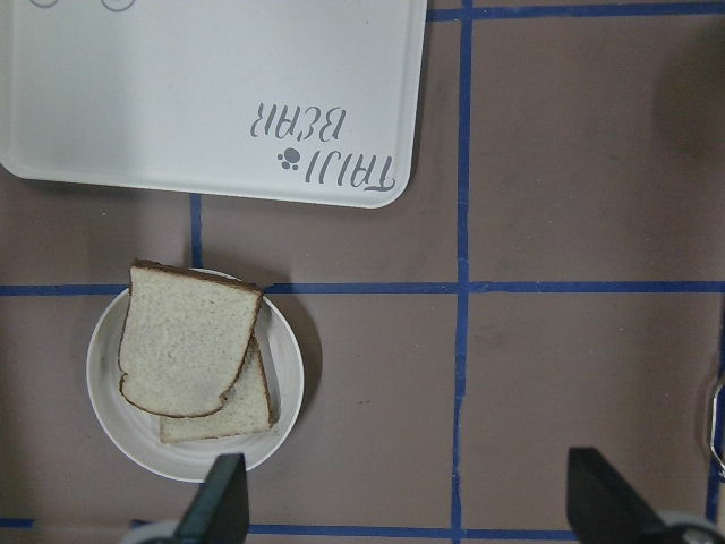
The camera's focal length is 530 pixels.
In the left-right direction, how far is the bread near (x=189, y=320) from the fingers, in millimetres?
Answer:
The arm's lateral step to align the jaws with the bread near (x=189, y=320) is 159 millimetres to the left.
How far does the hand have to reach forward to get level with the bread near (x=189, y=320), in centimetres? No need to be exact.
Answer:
In the gripper's forward direction, the gap from the tips to the bread near (x=189, y=320) measures 28 centimetres.
